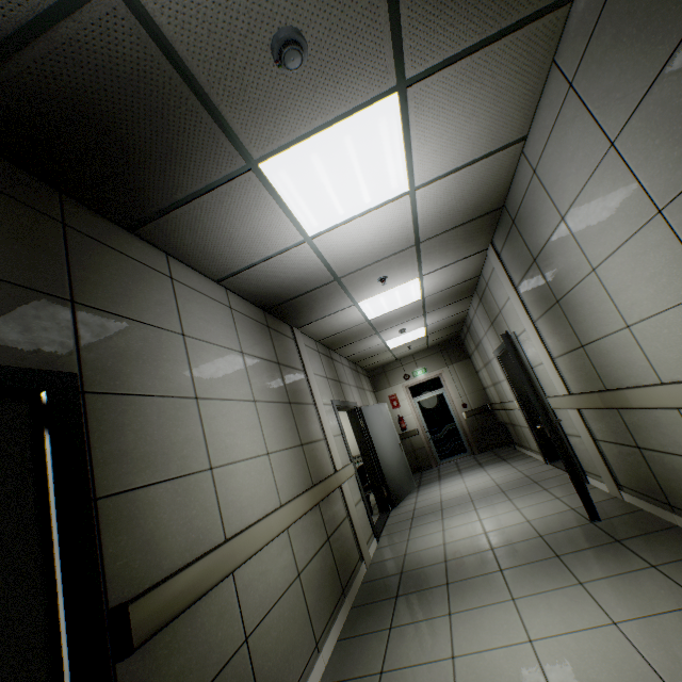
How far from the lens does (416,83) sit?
201cm

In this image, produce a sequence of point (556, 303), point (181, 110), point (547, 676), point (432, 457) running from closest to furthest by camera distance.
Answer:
point (181, 110)
point (547, 676)
point (556, 303)
point (432, 457)

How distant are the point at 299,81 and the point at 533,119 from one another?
192 centimetres

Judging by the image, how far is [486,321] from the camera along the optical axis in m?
6.45

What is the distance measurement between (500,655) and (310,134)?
3.43 meters

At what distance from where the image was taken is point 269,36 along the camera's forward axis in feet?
5.09

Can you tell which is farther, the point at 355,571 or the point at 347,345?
the point at 347,345

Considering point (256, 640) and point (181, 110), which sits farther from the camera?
point (256, 640)

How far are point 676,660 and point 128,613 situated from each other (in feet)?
8.50

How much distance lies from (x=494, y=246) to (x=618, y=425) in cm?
248

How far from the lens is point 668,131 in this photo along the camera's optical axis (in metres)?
1.64

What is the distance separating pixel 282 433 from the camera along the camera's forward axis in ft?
11.3

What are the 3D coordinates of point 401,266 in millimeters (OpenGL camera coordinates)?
(763, 938, -4320)

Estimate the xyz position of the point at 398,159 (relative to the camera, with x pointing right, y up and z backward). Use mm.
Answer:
(424, 1351, -2535)

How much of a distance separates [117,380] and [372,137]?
2.15m

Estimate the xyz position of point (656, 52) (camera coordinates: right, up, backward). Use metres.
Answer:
(1.43, 1.31, -1.55)

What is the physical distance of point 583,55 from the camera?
194 centimetres

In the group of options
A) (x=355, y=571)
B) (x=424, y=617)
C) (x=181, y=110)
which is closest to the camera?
(x=181, y=110)

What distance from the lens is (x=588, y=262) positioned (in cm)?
265

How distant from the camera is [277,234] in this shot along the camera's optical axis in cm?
291

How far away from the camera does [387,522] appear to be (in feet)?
19.2

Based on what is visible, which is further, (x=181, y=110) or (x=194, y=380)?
(x=194, y=380)

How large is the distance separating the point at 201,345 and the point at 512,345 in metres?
3.20
